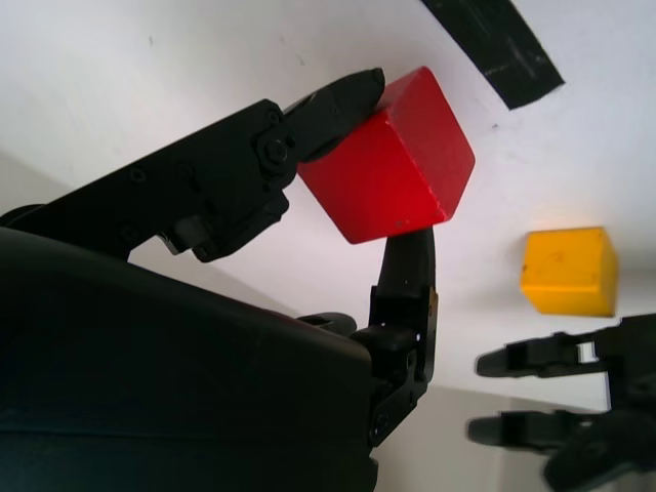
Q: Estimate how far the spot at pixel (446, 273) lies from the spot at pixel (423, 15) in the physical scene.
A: 26.8 cm.
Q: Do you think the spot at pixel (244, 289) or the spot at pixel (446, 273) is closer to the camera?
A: The spot at pixel (446, 273).
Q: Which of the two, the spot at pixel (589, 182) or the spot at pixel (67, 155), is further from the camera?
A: The spot at pixel (67, 155).
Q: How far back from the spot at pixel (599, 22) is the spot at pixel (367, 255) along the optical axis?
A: 27.4 cm.
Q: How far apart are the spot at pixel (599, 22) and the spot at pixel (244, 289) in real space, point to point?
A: 65.1 cm.
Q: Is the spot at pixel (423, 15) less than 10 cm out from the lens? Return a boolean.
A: False
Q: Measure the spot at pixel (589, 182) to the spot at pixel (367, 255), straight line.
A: 23.5 cm.
